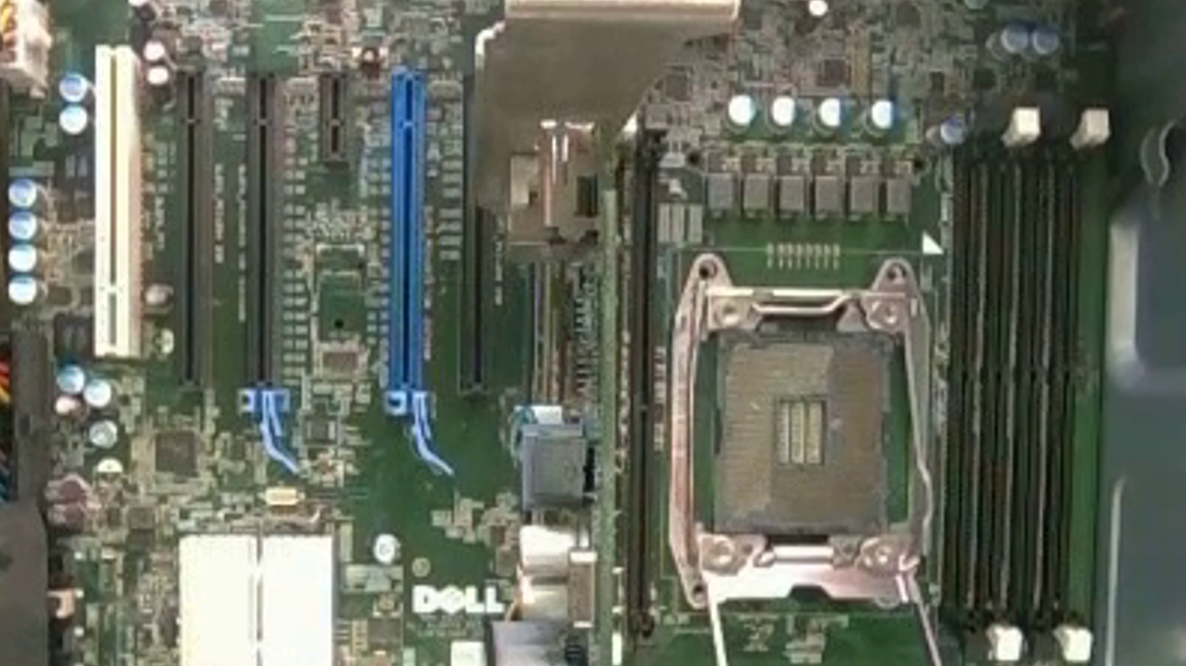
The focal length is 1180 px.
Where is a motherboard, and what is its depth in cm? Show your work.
Pixel: (330, 413)
Edge pixels: (58, 362), (1094, 389)
Size in pixels = sqrt((1094 - 58)^2 + (389 - 362)^2) = 1036 px
Real size: about 30.3 cm
Distance = focal length * real size / size in pixels = 1180 * 30.3 / 1036 = 34.5 cm
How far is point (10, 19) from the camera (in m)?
0.31
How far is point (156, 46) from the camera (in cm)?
32.7
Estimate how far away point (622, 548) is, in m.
0.34
